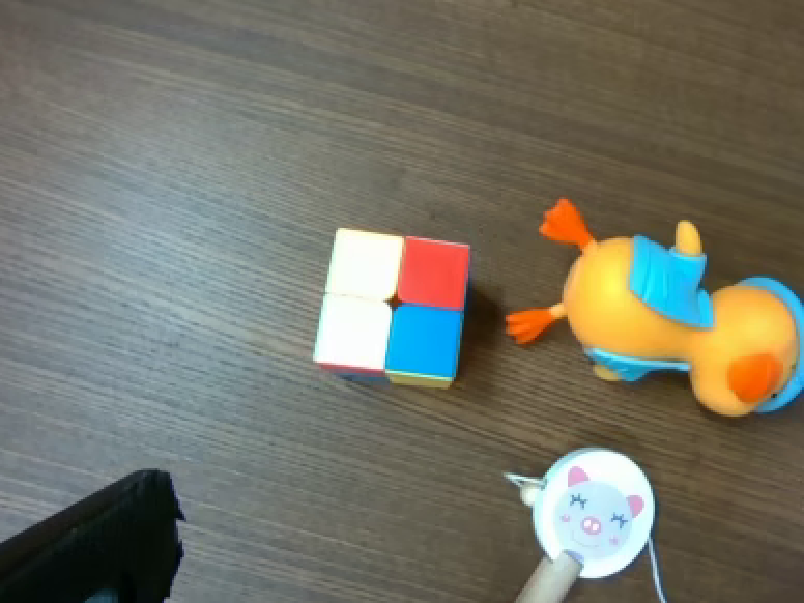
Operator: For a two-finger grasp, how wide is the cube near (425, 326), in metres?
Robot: about 0.024 m
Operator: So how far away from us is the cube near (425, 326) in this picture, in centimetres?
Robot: about 23.8 cm
